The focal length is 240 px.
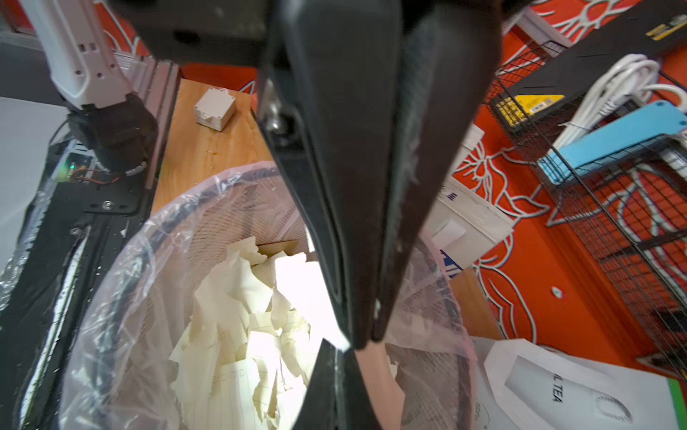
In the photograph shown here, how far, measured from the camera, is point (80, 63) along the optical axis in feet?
0.907

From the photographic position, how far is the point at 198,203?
0.159m

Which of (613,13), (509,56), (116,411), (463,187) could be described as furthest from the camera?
(509,56)

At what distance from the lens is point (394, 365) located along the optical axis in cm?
22.6

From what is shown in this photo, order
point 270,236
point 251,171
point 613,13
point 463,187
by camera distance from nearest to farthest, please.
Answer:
point 251,171 → point 270,236 → point 463,187 → point 613,13

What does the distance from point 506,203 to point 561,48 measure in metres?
0.308

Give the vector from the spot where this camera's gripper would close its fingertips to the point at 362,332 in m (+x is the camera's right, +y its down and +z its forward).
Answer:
(0.007, -0.017, -0.025)

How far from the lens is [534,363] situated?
292mm

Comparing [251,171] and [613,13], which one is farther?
[613,13]

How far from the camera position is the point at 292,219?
9.99 inches

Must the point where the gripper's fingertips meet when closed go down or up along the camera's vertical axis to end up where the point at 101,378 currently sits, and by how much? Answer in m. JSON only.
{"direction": "down", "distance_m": 0.017}

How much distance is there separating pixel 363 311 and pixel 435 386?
16.2 centimetres

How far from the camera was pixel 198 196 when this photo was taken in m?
0.160

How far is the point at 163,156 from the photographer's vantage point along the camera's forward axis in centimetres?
46.3

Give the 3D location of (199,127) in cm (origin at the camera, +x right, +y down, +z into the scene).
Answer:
(-29.9, -16.8, 52.7)

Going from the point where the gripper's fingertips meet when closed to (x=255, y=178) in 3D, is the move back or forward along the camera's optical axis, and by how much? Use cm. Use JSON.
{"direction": "forward", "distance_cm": 9.6}

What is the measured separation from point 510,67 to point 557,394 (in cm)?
62.1

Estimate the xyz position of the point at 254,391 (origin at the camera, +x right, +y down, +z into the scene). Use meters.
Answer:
(-0.063, 0.132, 0.187)

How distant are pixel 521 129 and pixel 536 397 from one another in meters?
0.389

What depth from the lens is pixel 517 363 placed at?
31.1cm

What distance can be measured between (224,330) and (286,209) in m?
0.114

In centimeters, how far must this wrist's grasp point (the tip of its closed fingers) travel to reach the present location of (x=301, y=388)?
13.2

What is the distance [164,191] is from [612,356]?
2.737ft

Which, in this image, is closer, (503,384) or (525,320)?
(503,384)

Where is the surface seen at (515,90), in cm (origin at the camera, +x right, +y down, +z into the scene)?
(33.9, -21.0, 45.4)

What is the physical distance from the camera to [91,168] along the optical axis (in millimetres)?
391

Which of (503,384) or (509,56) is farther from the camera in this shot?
(509,56)
